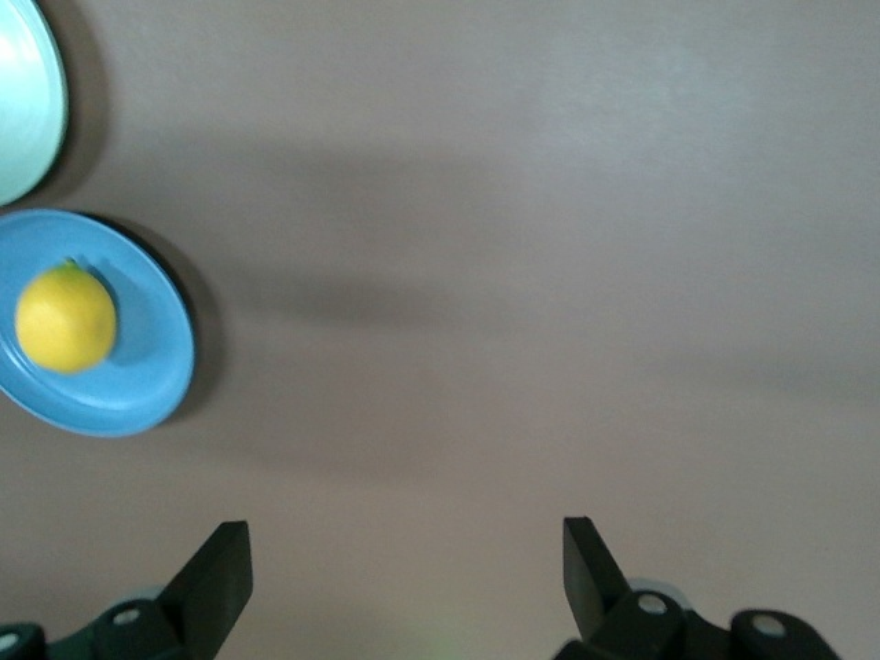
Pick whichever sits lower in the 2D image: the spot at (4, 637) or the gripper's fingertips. the spot at (4, 637)
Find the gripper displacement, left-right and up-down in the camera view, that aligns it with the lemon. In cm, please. 26.7 cm to the left / 4.7 cm up
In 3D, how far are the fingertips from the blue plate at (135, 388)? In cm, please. 40.4 cm
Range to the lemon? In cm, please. 39.1 cm
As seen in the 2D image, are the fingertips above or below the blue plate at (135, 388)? below
